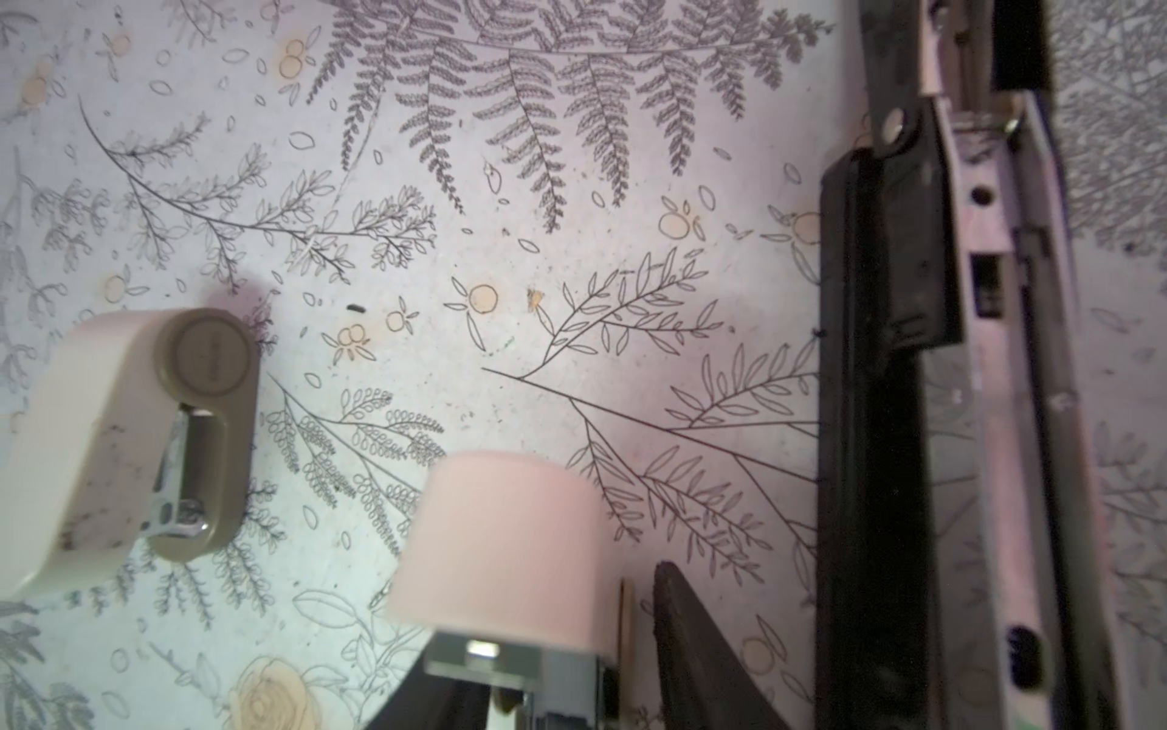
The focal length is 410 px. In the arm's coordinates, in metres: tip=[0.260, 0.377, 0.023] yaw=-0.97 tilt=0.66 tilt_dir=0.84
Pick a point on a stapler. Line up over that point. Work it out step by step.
Stapler: at (131, 447)
Spot straight below the gripper: (579, 574)
Gap right in the image ≈ -0.106 m
Gap up in the image ≈ 0.030 m
Image right, in the arm's axes = (cos(yaw), sin(yaw)) = (cos(-0.97), sin(-0.97)) = (0.565, -0.825)
Image up, in the arm's axes = (-sin(yaw), cos(yaw)) = (0.825, 0.565)
Move = gap right × image right + gap up × image up = -0.106 × (0.565, -0.825) + 0.030 × (0.825, 0.565) = (-0.035, 0.104) m
Target = tip + move = (0.260, 0.377) + (-0.035, 0.104) = (0.225, 0.481) m
Distance to move = √((-0.035)² + 0.104²) = 0.110 m
Lined up before moving (within 0.02 m)? 0.110 ≥ 0.02, so no
